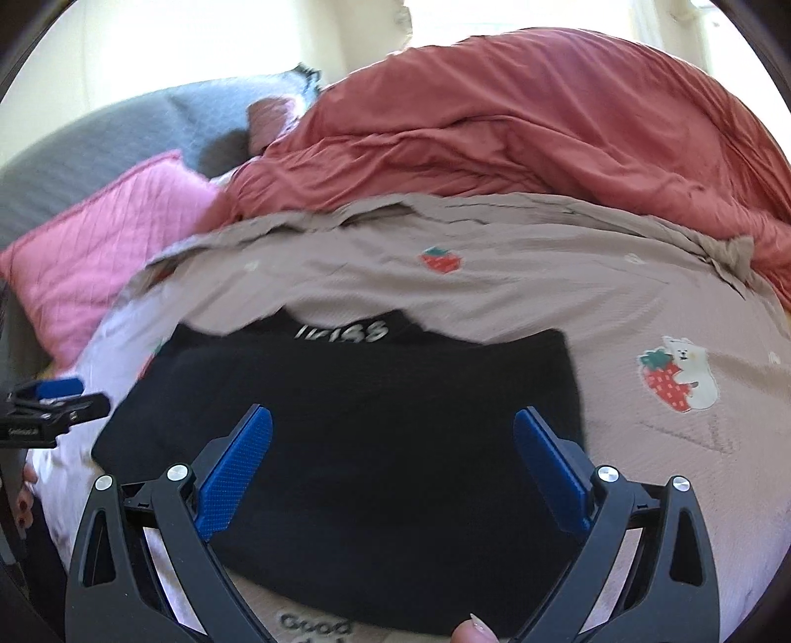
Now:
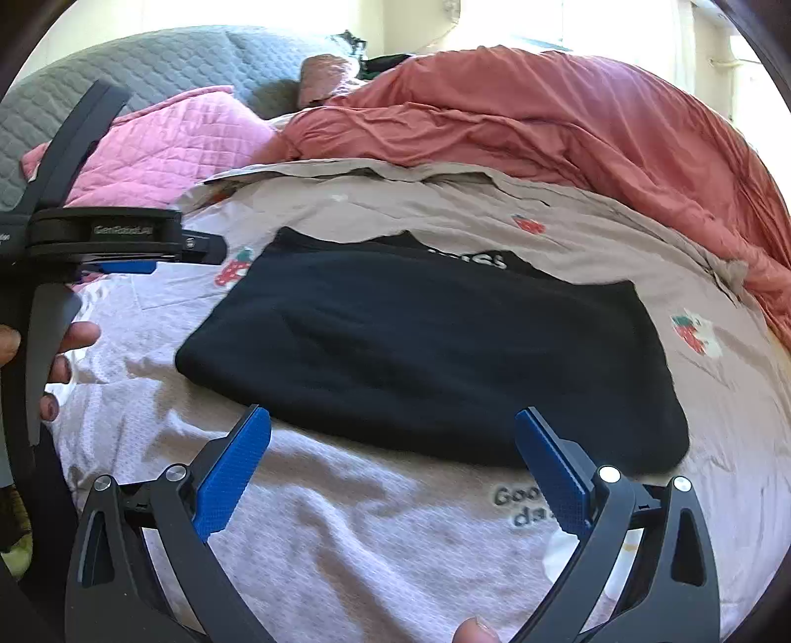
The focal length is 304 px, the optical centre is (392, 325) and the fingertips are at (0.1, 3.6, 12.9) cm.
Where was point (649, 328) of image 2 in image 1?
[577, 402]
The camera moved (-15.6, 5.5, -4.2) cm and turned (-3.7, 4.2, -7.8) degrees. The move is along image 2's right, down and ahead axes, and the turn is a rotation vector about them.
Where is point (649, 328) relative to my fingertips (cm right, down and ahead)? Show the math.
Same point in image 1: (577, 402)
Lens distortion: too large to triangulate
Estimated depth: about 21.4 cm
Right of the camera: about 24.8 cm
Down from the camera: about 0.3 cm
Offset = (right, down, depth) - fingertips = (24.8, 0.3, 21.4) - (0.1, 3.6, 12.9) = (24.7, -3.3, 8.5) cm
Between the fingers? no
